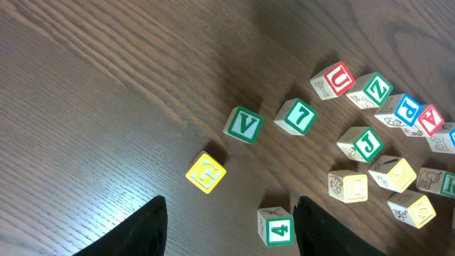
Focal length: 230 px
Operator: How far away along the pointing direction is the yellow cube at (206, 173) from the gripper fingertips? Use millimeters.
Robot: 115 millimeters.
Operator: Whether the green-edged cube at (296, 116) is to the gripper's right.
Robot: Yep.
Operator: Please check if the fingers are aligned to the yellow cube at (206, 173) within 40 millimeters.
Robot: Nope.
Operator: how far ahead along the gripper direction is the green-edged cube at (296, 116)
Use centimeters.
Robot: 15.4 centimeters.
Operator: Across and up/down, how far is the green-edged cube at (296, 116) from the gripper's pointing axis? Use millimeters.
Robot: 71 millimeters right; 25 millimeters down.
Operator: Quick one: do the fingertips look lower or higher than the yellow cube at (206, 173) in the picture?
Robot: Lower.
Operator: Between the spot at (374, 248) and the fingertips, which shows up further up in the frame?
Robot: The fingertips.
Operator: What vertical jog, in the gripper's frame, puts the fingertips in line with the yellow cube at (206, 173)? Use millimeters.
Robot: 69 millimeters down.
